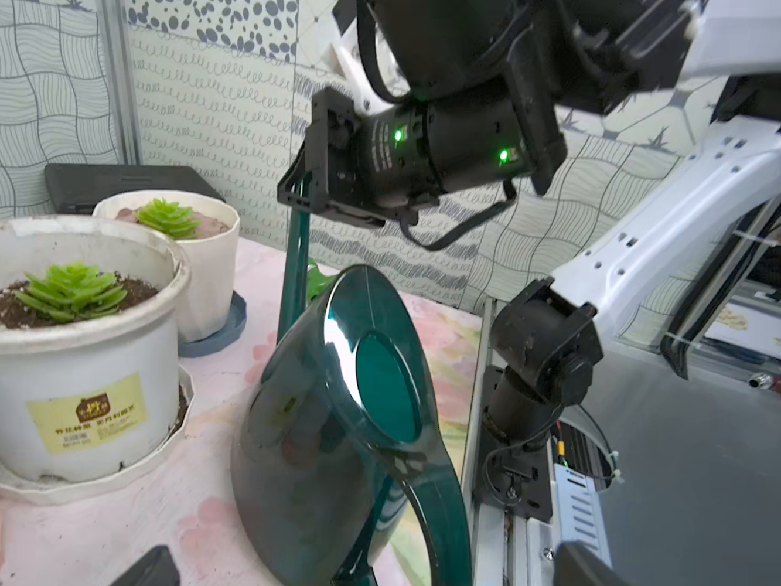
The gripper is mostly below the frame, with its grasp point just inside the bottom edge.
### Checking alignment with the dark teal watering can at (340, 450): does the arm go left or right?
left

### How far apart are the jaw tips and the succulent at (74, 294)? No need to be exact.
0.28 metres

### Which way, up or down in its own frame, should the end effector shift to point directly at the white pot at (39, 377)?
down

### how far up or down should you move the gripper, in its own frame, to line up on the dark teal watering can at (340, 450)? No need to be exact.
down: 0.05 metres

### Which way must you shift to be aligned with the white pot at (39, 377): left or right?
left

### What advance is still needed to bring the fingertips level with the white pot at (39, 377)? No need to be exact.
0.14 metres

